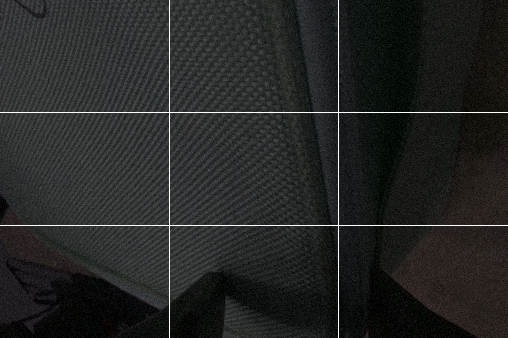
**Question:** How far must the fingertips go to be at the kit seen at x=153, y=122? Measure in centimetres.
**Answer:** 6.3

